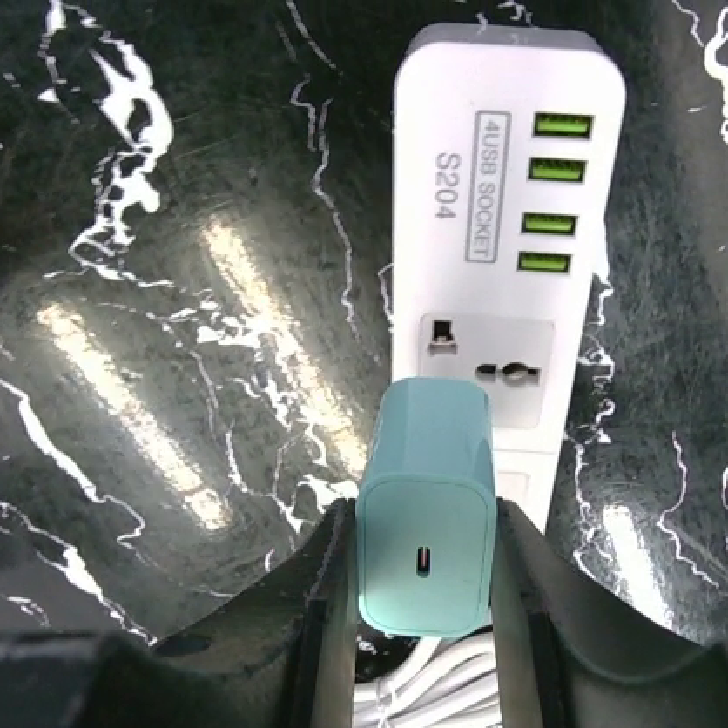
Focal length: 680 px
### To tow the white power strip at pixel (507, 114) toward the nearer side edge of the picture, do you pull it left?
no

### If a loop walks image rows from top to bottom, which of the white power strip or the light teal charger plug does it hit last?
the light teal charger plug

